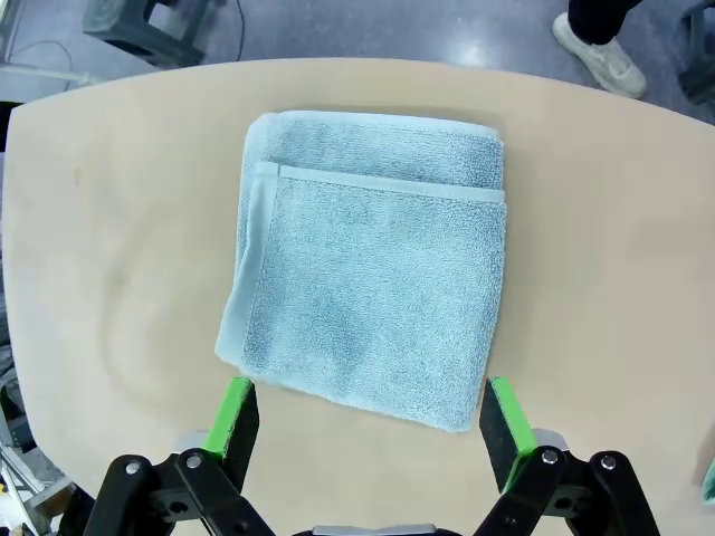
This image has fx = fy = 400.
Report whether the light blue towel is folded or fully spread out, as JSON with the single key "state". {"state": "folded"}
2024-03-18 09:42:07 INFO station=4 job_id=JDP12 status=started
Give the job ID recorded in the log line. The job ID in the log line is JDP12.
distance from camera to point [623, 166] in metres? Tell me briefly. Roughly 0.202 m from the viewpoint.
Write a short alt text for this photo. Light blue towel before a two-fingered robot gripper
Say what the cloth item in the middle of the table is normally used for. Drying hands or body
